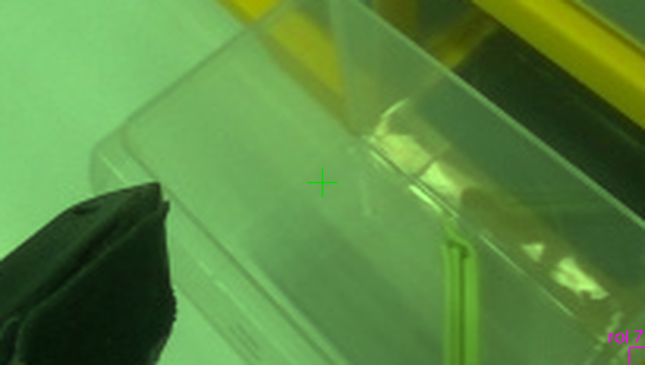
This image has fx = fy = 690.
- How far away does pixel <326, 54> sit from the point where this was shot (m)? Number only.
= 0.207
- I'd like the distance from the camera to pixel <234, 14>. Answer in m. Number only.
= 0.300
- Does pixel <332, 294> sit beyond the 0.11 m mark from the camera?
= yes
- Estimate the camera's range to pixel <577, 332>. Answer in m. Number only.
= 0.230
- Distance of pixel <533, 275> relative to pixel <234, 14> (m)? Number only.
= 0.167
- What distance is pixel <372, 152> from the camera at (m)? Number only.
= 0.272
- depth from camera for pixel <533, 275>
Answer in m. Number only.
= 0.233
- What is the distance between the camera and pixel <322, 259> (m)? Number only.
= 0.254
